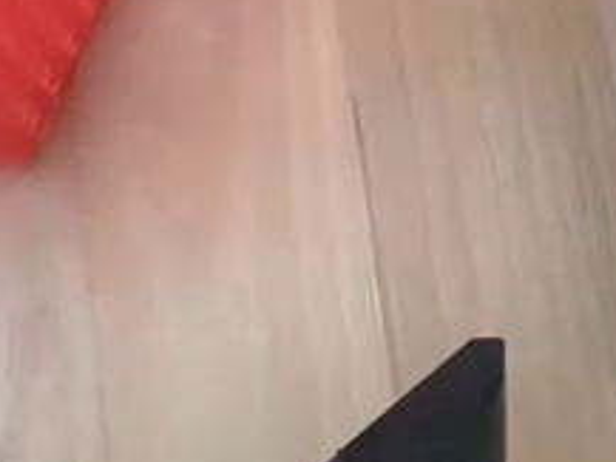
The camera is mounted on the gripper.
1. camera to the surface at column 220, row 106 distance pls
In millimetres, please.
Depth: 168mm.
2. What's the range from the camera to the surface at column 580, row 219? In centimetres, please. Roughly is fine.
Estimated at 15cm.
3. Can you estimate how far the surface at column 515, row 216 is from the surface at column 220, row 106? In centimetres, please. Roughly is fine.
roughly 5cm
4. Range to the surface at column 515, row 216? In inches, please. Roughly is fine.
Somewhere near 6in.
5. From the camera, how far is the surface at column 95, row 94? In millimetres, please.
It's roughly 172mm from the lens.
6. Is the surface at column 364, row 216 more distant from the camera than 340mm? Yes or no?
No
